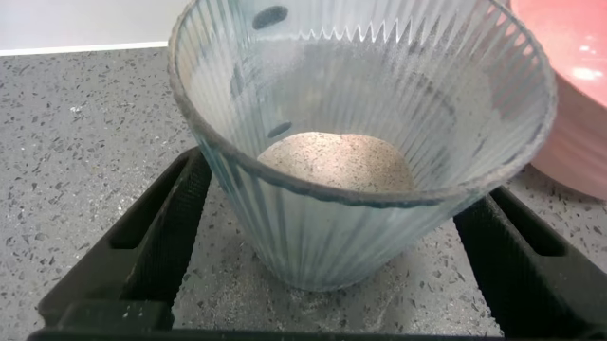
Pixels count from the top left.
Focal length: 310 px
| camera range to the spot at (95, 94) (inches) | 8 |
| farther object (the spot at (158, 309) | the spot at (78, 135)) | spot at (78, 135) |
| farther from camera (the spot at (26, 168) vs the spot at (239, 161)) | spot at (26, 168) |
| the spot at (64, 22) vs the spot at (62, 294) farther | spot at (64, 22) |
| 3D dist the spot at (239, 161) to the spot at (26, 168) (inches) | 7 |
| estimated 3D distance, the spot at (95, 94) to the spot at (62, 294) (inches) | 7 |
